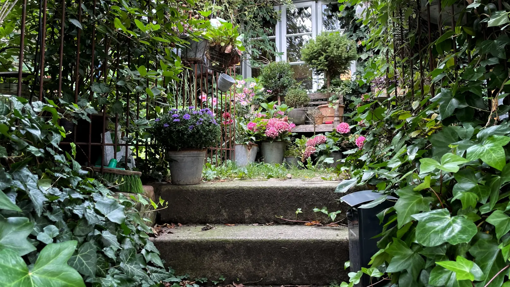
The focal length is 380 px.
Which one is less deep in the scene, the zinc planter near (186,166) or the green broom?
The green broom

I'd like to know the distance between the green broom near (122,178) and the zinc planter near (186,166).
Approximately 0.48 m

Depth estimate for the concrete step near (248,201), please.
Approximately 2.28 m

Along the viewing direction, how far away is the spot at pixel (481,114)?
Approximately 1.32 m

Say the depth of the weathered stone staircase.
Approximately 2.06 m

For this image, determine the depth of the spot at pixel (333,222).
Approximately 2.21 m

